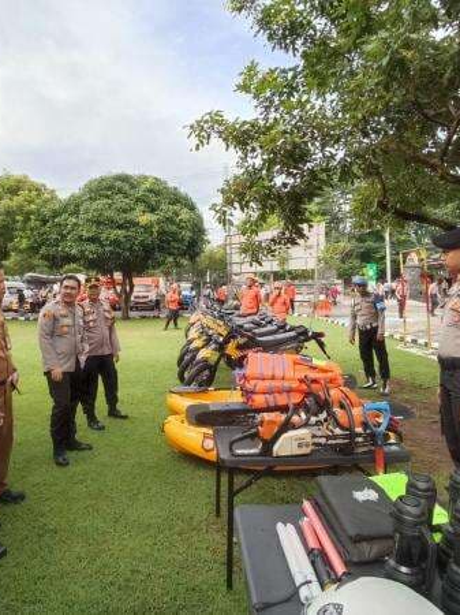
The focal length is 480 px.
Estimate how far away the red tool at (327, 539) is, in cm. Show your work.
Opposite edges: (304, 499), (343, 577)
True size parallel to the image plane ≈ 29.5 cm
Size in pixels = sqrt((343 - 304)^2 + (577 - 499)^2) = 87 px
Depth = focal length * true size / size in pixels = 480 * 29.5 / 87 = 162.8 cm
